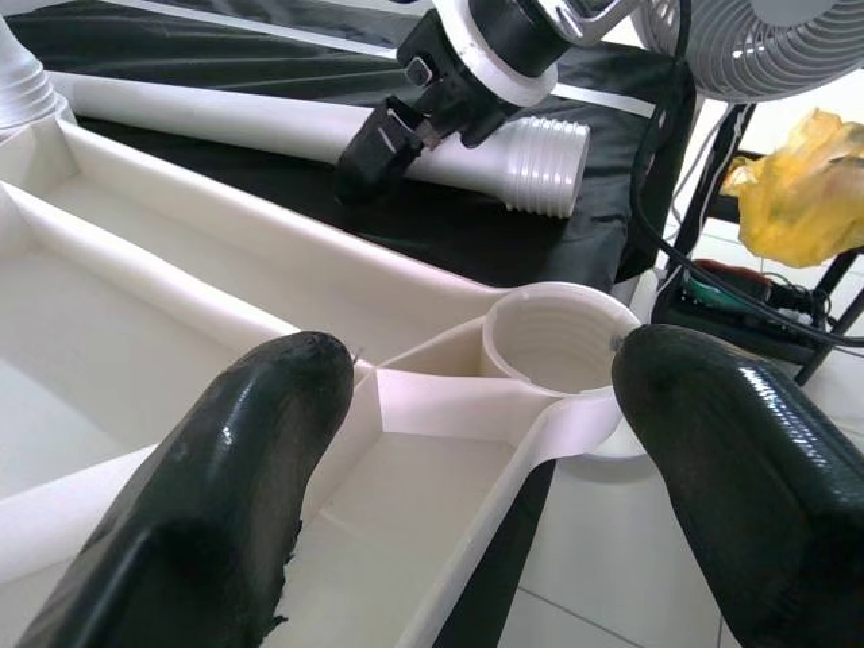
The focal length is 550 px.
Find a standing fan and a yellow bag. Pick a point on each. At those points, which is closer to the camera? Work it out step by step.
Standing fan: pixel (756, 41), depth: about 37.1 cm
Yellow bag: pixel (805, 188), depth: about 76.4 cm
Depths: 37.1 < 76.4
Closer: standing fan
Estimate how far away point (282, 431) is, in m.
0.071
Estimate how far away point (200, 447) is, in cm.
6.1
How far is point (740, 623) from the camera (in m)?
0.067
